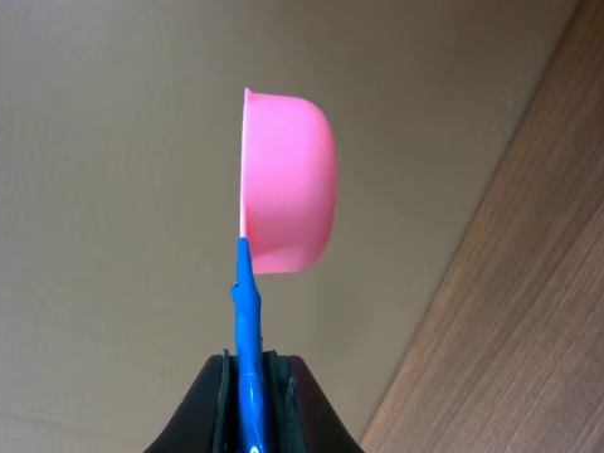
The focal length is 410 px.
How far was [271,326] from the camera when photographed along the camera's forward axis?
49.1cm

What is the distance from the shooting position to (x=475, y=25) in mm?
490

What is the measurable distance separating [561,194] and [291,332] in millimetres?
338

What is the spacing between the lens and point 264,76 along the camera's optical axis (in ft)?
1.357

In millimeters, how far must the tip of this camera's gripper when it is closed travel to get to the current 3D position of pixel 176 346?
396

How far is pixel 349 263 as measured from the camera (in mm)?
509

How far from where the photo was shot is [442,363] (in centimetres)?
52.4

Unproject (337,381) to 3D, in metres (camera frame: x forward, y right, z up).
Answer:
(0.551, 0.046, -0.207)

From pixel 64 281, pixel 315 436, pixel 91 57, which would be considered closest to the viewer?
pixel 315 436

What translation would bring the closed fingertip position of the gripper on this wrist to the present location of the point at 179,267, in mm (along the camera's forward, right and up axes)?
(336, -123, -10)

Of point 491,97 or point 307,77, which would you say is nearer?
point 307,77

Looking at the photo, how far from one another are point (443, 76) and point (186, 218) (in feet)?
1.105

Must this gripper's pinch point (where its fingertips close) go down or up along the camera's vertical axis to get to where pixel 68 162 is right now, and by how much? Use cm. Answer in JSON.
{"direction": "up", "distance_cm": 9.6}

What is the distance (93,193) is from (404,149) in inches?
13.76

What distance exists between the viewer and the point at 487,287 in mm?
507

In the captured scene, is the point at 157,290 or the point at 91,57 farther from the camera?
the point at 157,290

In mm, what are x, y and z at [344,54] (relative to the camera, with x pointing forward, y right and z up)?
(439, 44, 183)

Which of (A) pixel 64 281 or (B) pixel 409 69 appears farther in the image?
(B) pixel 409 69

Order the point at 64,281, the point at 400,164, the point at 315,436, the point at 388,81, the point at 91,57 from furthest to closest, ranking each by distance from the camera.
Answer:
the point at 400,164, the point at 388,81, the point at 64,281, the point at 91,57, the point at 315,436

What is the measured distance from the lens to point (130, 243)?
0.406 meters

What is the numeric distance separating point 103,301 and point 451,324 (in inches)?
16.34

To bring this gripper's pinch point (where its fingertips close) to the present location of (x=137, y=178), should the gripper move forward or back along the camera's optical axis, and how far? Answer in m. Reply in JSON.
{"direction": "forward", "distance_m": 0.299}

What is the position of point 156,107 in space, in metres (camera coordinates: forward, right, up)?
(0.385, -0.142, 0.116)

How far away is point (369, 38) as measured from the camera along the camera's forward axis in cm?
44.5

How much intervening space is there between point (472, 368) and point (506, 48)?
0.380m

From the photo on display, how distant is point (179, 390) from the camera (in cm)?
46.8

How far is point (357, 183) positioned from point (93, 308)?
324 millimetres
